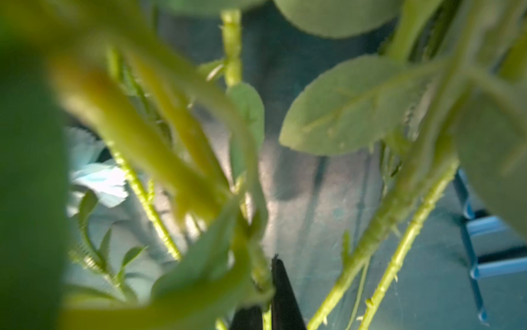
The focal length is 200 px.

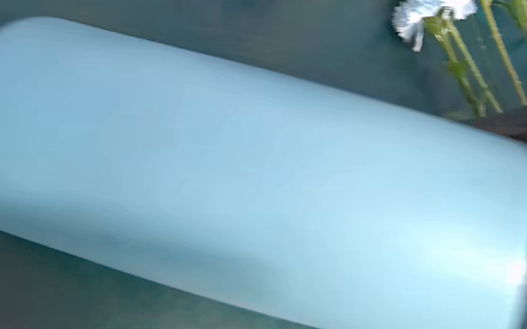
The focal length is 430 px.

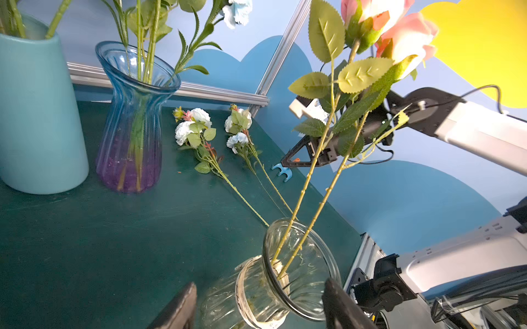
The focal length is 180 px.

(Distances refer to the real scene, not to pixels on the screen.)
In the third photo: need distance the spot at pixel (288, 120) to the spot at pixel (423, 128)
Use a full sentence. The spot at pixel (423, 128) lies at a distance from the spot at pixel (288, 120) of about 52.0 centimeters.
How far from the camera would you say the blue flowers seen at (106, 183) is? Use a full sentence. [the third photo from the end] The distance from the camera to the blue flowers seen at (106, 183) is 10.9 centimeters.
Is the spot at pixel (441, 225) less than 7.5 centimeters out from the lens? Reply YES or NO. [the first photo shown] NO
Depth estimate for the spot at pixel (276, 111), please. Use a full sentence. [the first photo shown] The distance from the camera to the spot at pixel (276, 111) is 9.3 centimeters.
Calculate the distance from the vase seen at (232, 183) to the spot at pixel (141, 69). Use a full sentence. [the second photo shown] As the crow flies, the vase seen at (232, 183) to the spot at pixel (141, 69) is 5.3 centimeters.
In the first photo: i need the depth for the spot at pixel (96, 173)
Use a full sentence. The spot at pixel (96, 173) has a depth from the camera of 10.5 centimeters.
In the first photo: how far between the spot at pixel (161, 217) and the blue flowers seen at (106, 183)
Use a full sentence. The straight-line distance between the spot at pixel (161, 217) and the blue flowers seen at (106, 183) is 3.4 centimeters.
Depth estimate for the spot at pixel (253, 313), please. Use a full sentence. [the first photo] Relative to the camera, the spot at pixel (253, 313) sits at a depth of 7.1 centimeters.
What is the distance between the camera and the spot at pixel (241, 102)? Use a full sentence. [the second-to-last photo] As far as I can tell, the spot at pixel (241, 102) is 14.1 centimeters from the camera.
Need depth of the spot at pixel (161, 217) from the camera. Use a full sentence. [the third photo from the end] The distance between the lens and the spot at pixel (161, 217) is 12.5 centimeters.
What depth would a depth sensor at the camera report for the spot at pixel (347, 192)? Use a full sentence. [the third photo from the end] The distance between the lens and the spot at pixel (347, 192) is 10.7 centimeters.
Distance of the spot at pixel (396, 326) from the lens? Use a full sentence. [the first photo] From where the picture was taken, the spot at pixel (396, 326) is about 15.0 centimeters away.
